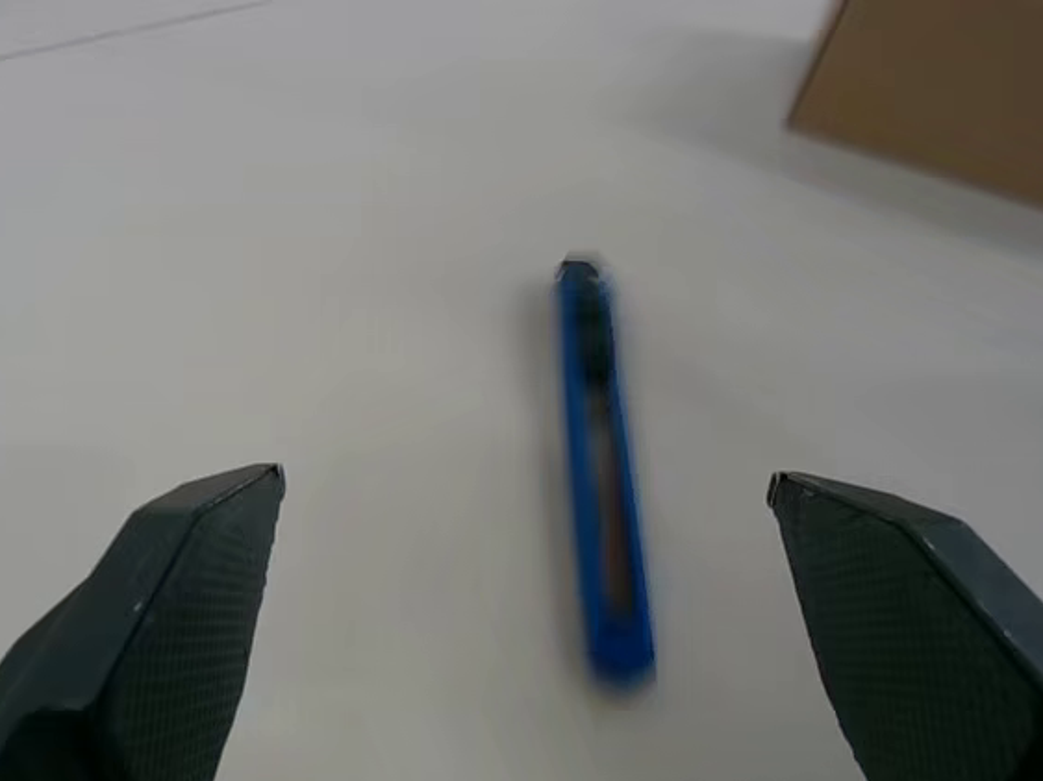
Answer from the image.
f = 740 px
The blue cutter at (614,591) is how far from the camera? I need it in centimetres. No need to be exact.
15 cm

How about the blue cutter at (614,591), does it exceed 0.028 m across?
no

